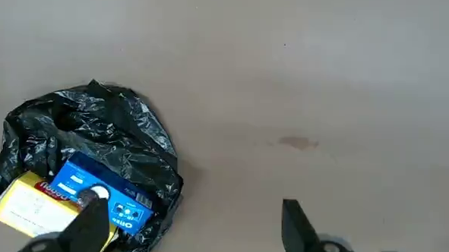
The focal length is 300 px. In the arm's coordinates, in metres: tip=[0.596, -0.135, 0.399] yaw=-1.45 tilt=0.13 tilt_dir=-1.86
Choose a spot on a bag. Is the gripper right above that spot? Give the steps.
Bag: at (116, 131)
Spot straight below the gripper: (186, 97)
Error right in the picture ≈ -0.111 m
Error up in the picture ≈ -0.041 m
Picture right, in the arm's axes = (cos(yaw), sin(yaw)) = (cos(-1.45), sin(-1.45)) = (0.121, -0.993)
Picture up, in the arm's axes = (-sin(yaw), cos(yaw)) = (0.993, 0.121)
Move = error right * picture right + error up * picture up = -0.111 * (0.121, -0.993) + (-0.041) * (0.993, 0.121) = (-0.054, 0.105) m
Goal = tip + move = (0.596, -0.135) + (-0.054, 0.105) = (0.542, -0.030) m
Length of the move = sqrt((-0.054)^2 + 0.105^2) = 0.118 m
Lined up (within 0.02 m)? 0.118 >= 0.02, so no
